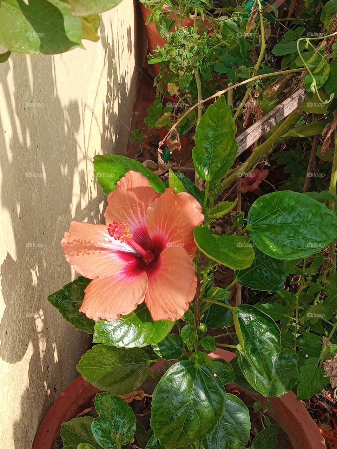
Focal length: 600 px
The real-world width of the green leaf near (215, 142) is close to 1.4 inches.
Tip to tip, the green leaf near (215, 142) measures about 2.9 inches.
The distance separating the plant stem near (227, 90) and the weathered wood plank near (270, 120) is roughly 2.3 inches.
